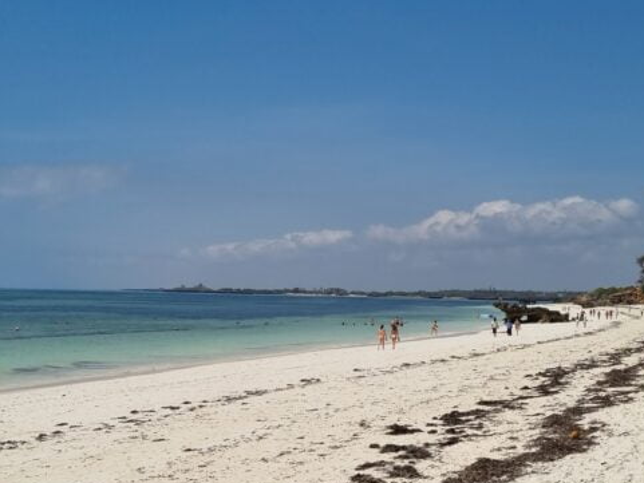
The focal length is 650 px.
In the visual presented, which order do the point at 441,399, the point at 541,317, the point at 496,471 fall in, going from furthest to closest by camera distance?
the point at 541,317 > the point at 441,399 > the point at 496,471

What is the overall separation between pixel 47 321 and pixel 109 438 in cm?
5088

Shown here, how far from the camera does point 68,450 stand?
450 inches

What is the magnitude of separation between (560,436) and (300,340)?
32085mm

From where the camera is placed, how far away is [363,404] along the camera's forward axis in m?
15.5

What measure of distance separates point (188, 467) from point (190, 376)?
1282 centimetres

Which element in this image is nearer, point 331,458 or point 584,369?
point 331,458

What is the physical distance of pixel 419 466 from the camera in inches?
377

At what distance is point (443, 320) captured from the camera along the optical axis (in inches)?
2902

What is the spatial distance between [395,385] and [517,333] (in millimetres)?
27818

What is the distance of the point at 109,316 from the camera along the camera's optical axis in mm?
73933

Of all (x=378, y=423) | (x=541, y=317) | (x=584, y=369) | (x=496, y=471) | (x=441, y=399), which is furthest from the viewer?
(x=541, y=317)

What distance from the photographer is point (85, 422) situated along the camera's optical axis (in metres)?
14.1

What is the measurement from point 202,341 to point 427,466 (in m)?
31.2

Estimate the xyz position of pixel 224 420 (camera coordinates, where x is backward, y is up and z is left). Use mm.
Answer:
(-14040, -3988, 2167)

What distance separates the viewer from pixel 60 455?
36.2ft

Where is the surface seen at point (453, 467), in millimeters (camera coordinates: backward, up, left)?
(-9411, -3342, -1914)

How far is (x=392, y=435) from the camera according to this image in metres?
11.9

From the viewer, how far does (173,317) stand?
245 feet

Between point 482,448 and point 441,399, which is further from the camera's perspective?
point 441,399

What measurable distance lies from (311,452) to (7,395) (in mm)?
11649

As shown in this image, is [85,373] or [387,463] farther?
[85,373]

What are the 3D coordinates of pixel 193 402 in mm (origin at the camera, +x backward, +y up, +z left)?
(-16879, -4297, 3420)
